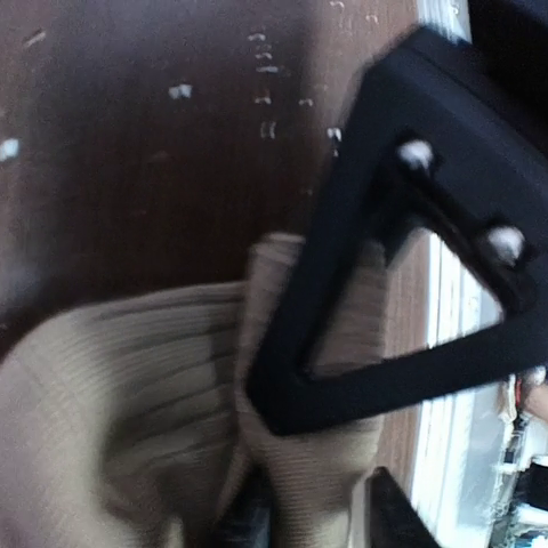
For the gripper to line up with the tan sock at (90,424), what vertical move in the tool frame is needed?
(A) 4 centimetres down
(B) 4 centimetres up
(B) 4 centimetres up
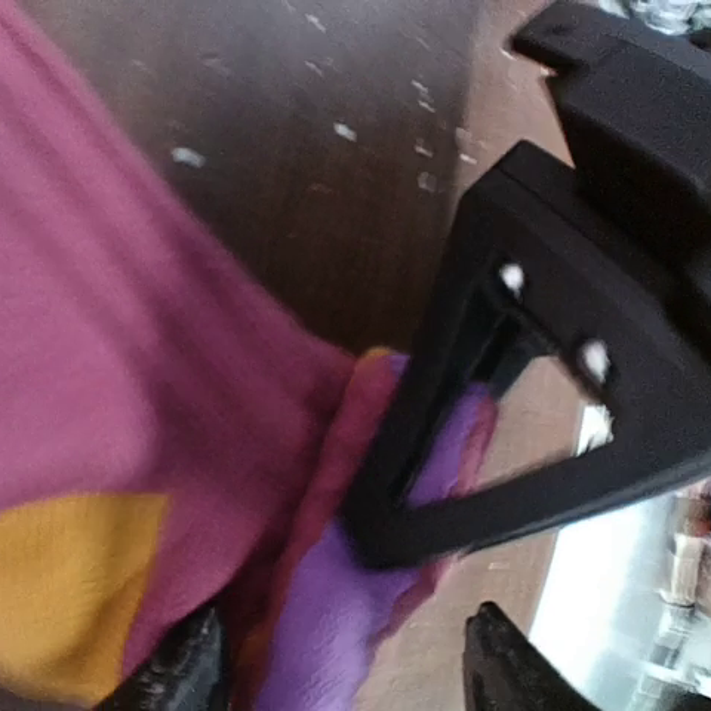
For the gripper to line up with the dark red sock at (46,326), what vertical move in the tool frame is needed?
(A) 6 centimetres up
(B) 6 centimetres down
(A) 6 centimetres up
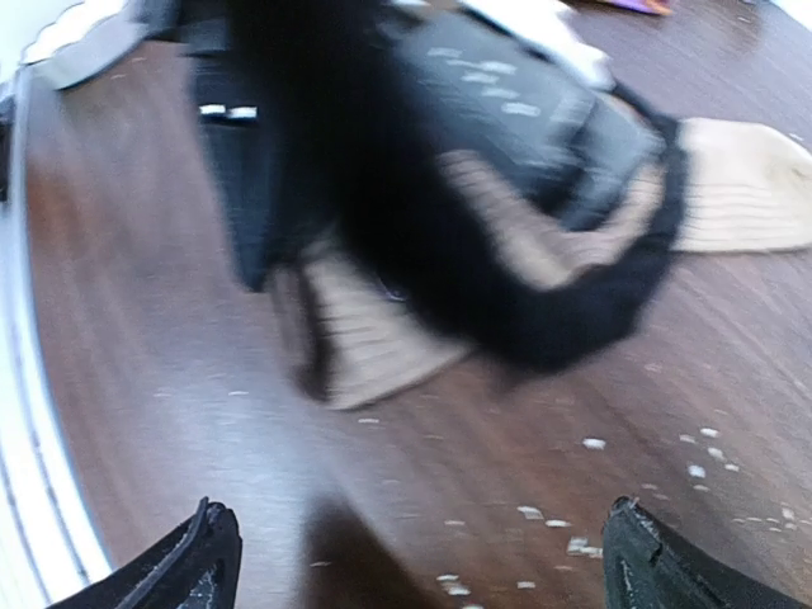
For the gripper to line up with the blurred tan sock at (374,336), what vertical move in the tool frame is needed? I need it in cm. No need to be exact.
2 centimetres up.
